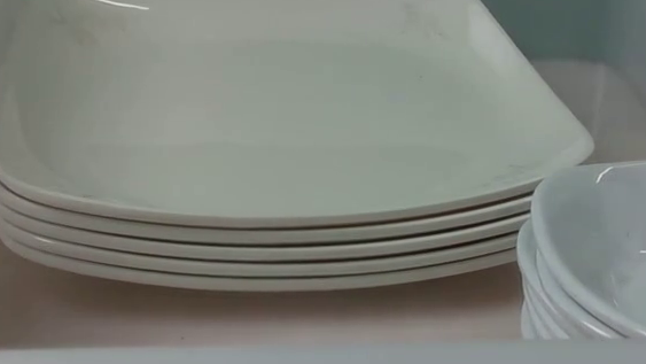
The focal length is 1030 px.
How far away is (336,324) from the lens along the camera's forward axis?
1.215ft

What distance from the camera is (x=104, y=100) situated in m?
0.456

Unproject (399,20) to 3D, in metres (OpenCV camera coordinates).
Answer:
(0.039, -0.081, 0.524)

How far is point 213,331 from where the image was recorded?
37.0cm

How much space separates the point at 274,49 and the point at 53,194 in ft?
0.633

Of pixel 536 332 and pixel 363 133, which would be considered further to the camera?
pixel 363 133

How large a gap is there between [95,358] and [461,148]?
0.312 meters

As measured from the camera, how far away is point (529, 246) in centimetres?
30.7

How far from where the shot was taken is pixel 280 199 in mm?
404

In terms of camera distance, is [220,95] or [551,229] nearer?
[551,229]

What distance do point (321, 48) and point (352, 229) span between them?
192 mm

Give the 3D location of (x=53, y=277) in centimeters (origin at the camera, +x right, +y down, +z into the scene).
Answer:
(-10.1, 3.6, 39.2)

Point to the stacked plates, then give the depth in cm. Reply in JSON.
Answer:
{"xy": [266, 113], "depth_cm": 46.2}

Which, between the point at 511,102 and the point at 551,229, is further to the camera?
the point at 511,102

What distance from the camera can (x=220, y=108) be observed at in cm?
46.3

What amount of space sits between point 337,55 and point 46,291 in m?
0.192

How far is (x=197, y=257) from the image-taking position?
0.338m

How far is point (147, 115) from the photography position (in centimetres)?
45.4
